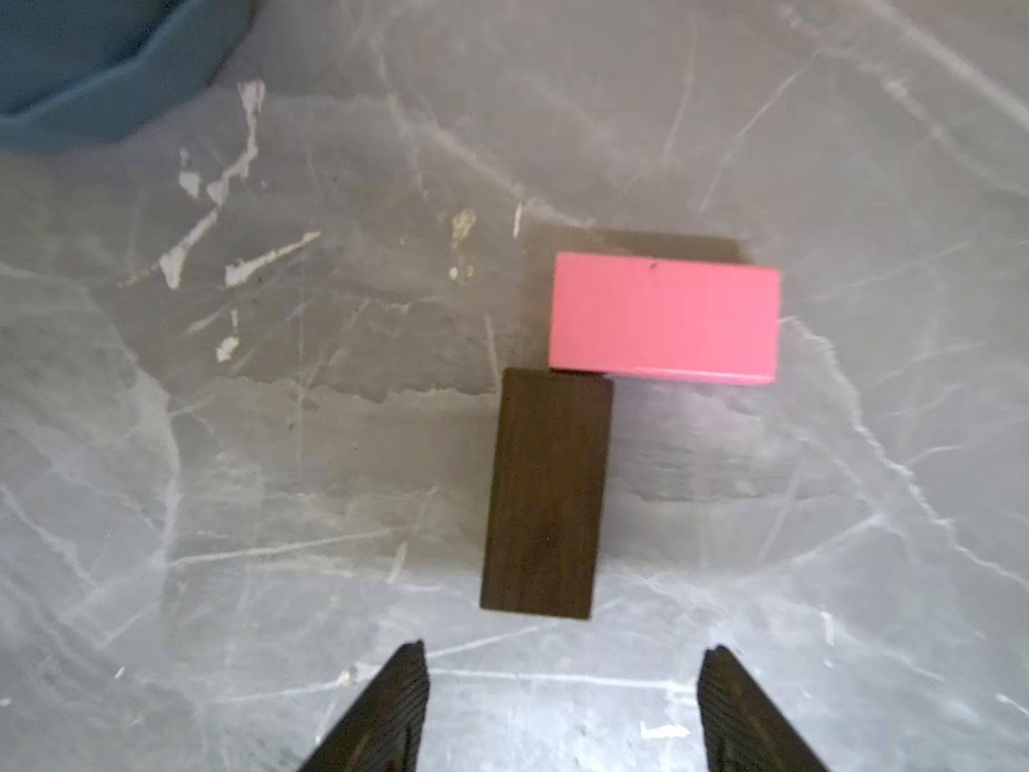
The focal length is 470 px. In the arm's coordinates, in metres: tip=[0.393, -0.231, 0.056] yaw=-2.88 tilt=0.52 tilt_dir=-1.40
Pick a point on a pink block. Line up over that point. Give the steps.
Pink block: at (665, 323)
Where the gripper would land: (550, 618)
Error right in the image ~ 0.031 m
Error up in the image ~ 0.072 m
Image right, in the arm's axes = (cos(yaw), sin(yaw)) = (cos(-2.88), sin(-2.88)) = (-0.966, -0.259)
Image up, in the arm's axes = (-sin(yaw), cos(yaw)) = (0.259, -0.966)
Move = error right * image right + error up * image up = 0.031 * (-0.966, -0.259) + 0.072 * (0.259, -0.966) = (-0.011, -0.078) m
New position = tip + move = (0.393, -0.231) + (-0.011, -0.078) = (0.382, -0.309) m
Distance to move = sqrt((-0.011)**2 + (-0.078)**2) = 0.079 m
Already lined up (within 0.02 m)? 0.079 >= 0.02, so no
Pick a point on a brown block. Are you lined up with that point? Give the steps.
Brown block: at (546, 494)
Where the gripper would land: (550, 618)
Error right in the image ~ -0.001 m
Error up in the image ~ 0.030 m
Image right, in the arm's axes = (cos(yaw), sin(yaw)) = (cos(-2.88), sin(-2.88)) = (-0.966, -0.259)
Image up, in the arm's axes = (-sin(yaw), cos(yaw)) = (0.259, -0.966)
Move = error right * image right + error up * image up = -0.001 * (-0.966, -0.259) + 0.030 * (0.259, -0.966) = (0.009, -0.029) m
New position = tip + move = (0.393, -0.231) + (0.009, -0.029) = (0.402, -0.260) m
Distance to move = sqrt(0.009**2 + (-0.029)**2) = 0.030 m
Lined up (within 0.02 m)? 0.030 >= 0.02, so no
